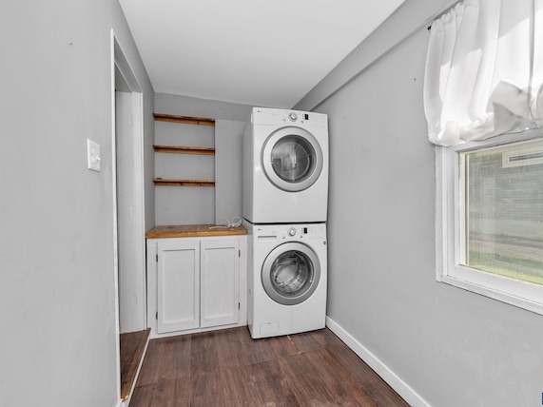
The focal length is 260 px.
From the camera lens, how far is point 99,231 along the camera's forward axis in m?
1.20

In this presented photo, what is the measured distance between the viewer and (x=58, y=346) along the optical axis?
83 centimetres

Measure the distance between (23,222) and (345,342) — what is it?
2254 mm

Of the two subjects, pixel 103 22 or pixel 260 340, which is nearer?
pixel 103 22

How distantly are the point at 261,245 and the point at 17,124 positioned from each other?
1.77 m

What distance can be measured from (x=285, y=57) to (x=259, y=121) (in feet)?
1.84

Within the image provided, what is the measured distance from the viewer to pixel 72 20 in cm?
95

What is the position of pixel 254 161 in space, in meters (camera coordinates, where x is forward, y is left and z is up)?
(2.24, 0.14, 0.37)

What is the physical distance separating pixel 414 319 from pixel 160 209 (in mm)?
2592

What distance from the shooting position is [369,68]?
1.87 meters

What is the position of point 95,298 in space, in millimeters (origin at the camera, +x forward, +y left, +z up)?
(1138, 756, -408)

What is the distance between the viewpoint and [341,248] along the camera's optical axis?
225 centimetres

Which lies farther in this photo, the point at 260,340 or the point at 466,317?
the point at 260,340

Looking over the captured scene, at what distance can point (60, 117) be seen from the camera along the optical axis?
86 cm

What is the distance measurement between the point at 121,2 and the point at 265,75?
47.9 inches

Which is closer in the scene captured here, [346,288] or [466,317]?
[466,317]

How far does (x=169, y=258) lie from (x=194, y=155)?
1294 millimetres

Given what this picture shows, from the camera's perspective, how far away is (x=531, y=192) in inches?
39.2

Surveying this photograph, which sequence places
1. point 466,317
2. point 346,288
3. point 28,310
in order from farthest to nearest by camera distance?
point 346,288 → point 466,317 → point 28,310

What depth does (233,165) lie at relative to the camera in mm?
3055

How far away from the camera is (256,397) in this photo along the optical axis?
62.8 inches

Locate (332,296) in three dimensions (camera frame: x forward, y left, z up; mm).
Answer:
(2408, -576, -871)

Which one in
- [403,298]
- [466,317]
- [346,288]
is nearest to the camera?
[466,317]
